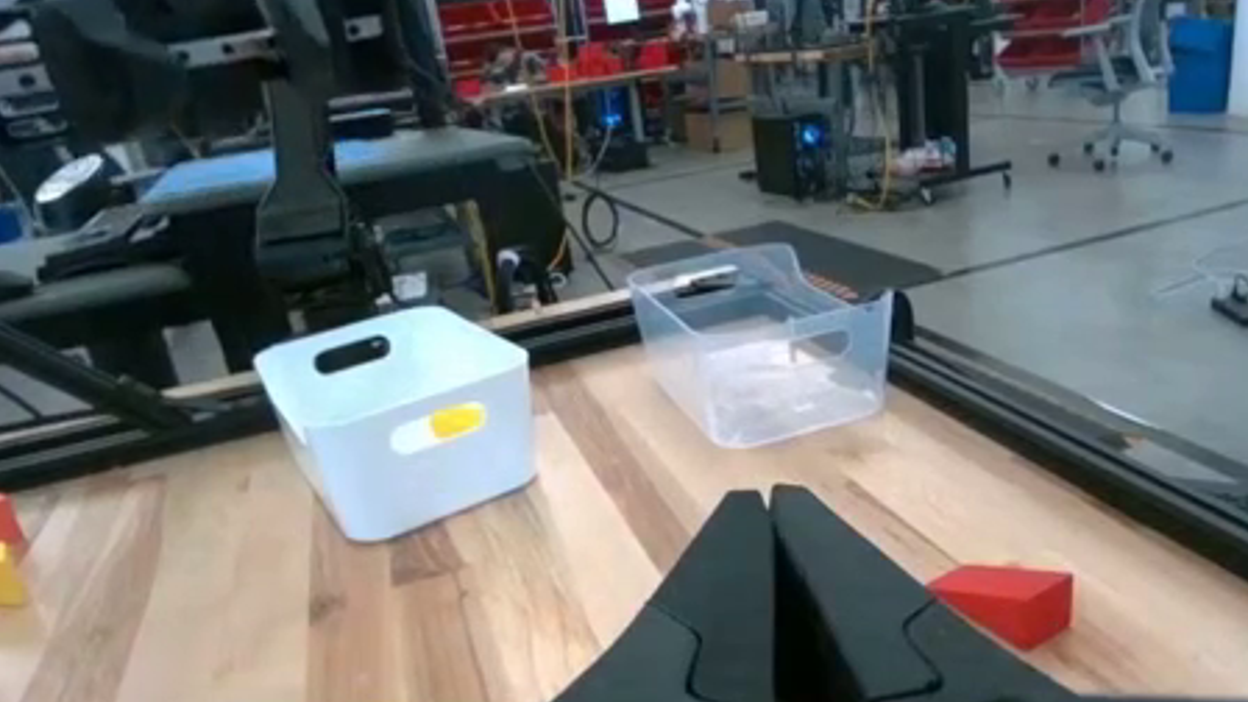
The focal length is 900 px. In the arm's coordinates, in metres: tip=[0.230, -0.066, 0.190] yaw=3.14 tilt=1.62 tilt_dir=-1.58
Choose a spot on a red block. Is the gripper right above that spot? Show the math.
Red block: pixel (1007, 597)
Spot straight below the gripper: below the image
Error right in the image ~ 0.109 m
Error up in the image ~ 0.231 m
Image right, in the arm's axes = (cos(yaw), sin(yaw)) = (cos(3.14), sin(3.14)) = (-1.000, 0.002)
Image up, in the arm's axes = (-sin(yaw), cos(yaw)) = (-0.002, -1.000)
Move = error right * image right + error up * image up = 0.109 * (-1.000, 0.002) + 0.231 * (-0.002, -1.000) = (-0.109, -0.231) m
Target = tip + move = (0.230, -0.066) + (-0.109, -0.231) = (0.121, -0.297) m
Distance to move = sqrt((-0.109)**2 + (-0.231)**2) = 0.255 m
Lined up (within 0.02 m)? 0.255 >= 0.02, so no
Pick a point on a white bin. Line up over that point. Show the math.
White bin: pixel (399, 458)
Spot straight below the gripper: below the image
Error right in the image ~ -0.186 m
Error up in the image ~ 0.378 m
Image right, in the arm's axes = (cos(yaw), sin(yaw)) = (cos(3.14), sin(3.14)) = (-1.000, 0.002)
Image up, in the arm's axes = (-sin(yaw), cos(yaw)) = (-0.002, -1.000)
Move = error right * image right + error up * image up = -0.186 * (-1.000, 0.002) + 0.378 * (-0.002, -1.000) = (0.185, -0.378) m
Target = tip + move = (0.230, -0.066) + (0.185, -0.378) = (0.415, -0.444) m
Distance to move = sqrt(0.185**2 + (-0.378)**2) = 0.421 m
Lined up already (within 0.02 m)? 0.421 >= 0.02, so no
